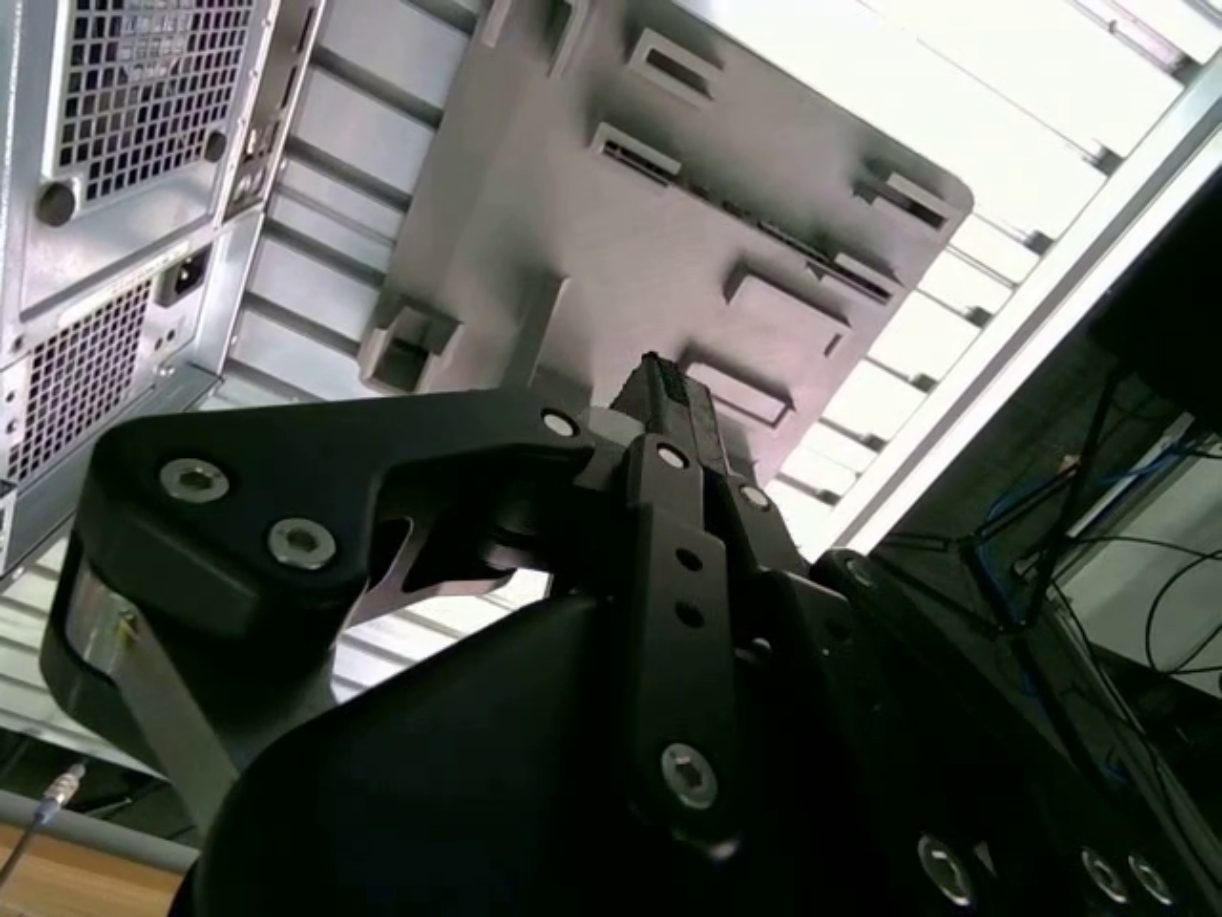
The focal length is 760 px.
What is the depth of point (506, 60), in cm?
30.0
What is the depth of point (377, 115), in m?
0.318
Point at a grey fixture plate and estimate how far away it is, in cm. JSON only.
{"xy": [621, 153], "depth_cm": 29.4}
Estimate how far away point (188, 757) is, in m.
0.069
